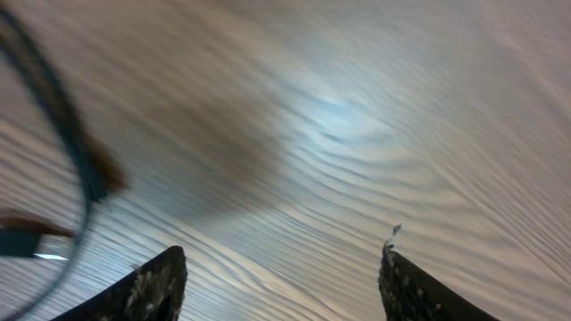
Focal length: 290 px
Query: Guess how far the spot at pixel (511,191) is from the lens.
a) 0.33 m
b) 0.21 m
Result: b)
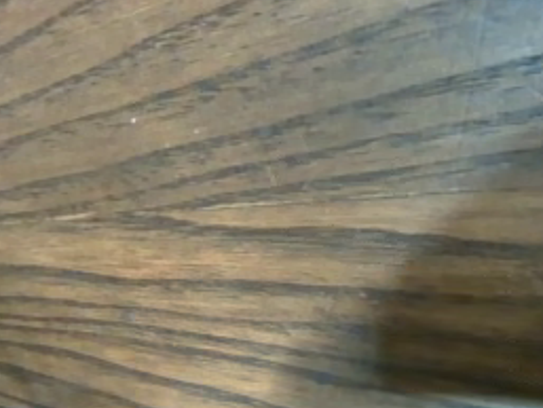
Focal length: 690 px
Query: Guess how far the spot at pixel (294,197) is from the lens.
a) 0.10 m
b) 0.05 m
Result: a)
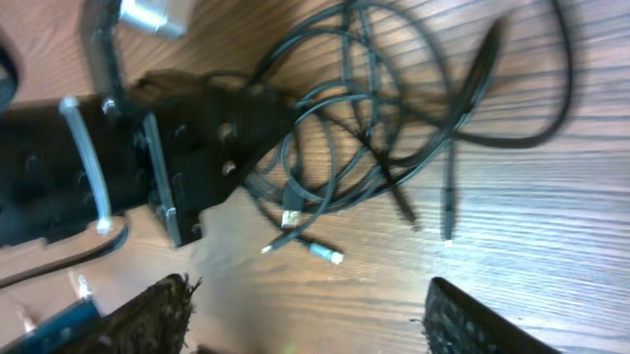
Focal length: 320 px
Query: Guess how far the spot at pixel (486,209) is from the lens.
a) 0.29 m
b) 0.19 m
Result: b)
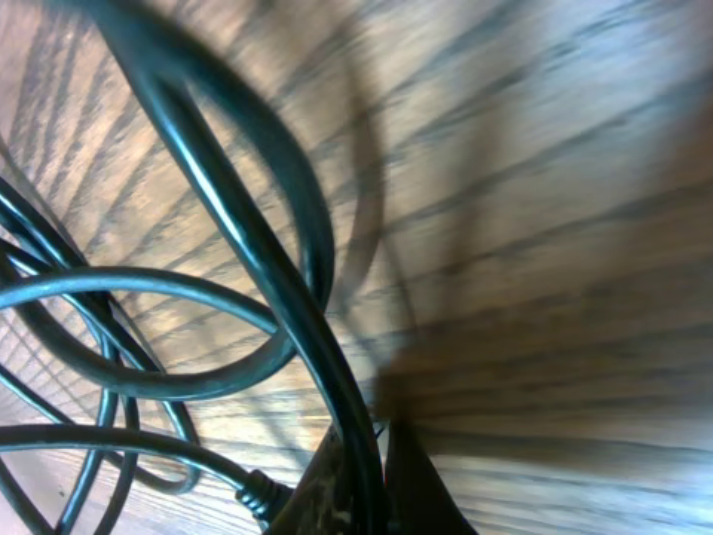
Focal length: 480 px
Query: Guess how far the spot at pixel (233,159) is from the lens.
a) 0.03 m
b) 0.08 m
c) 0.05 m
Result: b)
